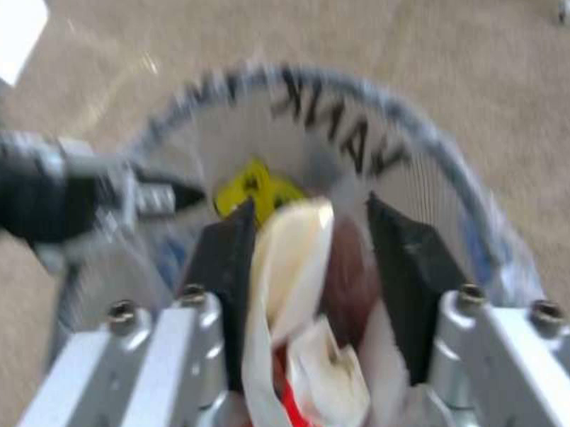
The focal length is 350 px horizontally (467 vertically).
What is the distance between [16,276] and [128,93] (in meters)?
0.394

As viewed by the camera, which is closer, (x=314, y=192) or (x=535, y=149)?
(x=314, y=192)

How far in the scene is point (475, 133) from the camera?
2.381 feet

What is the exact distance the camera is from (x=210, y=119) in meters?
0.226

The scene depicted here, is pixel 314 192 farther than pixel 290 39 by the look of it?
No

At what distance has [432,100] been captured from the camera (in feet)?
2.566

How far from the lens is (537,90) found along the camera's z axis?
0.787 meters

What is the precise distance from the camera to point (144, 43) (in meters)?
0.931

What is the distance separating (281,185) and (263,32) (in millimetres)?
774

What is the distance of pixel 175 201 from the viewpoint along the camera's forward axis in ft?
0.729

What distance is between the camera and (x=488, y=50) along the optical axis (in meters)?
0.869

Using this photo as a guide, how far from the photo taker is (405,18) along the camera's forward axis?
95.5cm

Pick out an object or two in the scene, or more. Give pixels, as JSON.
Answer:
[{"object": "white slipper sole", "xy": [286, 268]}]

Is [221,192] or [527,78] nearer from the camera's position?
[221,192]

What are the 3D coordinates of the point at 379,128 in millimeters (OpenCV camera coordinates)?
(59, -39, 214)

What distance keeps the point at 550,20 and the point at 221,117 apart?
108.2 centimetres

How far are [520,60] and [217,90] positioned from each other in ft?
2.970

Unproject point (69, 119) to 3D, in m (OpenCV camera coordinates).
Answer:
(-0.489, -0.160, 0.788)
